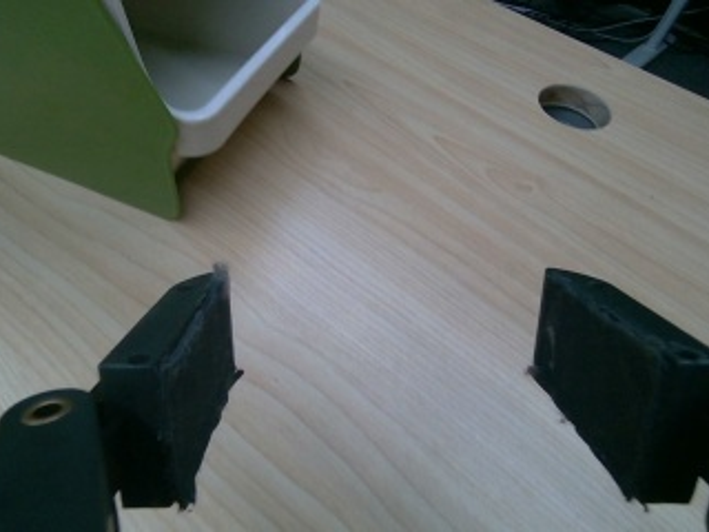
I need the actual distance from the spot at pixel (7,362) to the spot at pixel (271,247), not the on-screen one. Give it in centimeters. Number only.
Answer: 12.0
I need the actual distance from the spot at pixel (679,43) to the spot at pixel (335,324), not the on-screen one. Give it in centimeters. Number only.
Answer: 205.9
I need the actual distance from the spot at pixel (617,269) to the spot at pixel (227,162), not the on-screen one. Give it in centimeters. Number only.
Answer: 21.6
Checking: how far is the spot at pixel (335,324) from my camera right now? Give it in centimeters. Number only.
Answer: 21.7
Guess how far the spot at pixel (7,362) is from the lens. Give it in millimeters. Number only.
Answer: 191
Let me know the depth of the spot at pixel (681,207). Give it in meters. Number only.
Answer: 0.285
